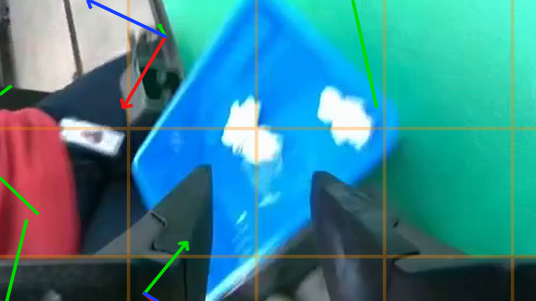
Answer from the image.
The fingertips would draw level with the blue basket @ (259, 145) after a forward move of 13.2 centimetres.
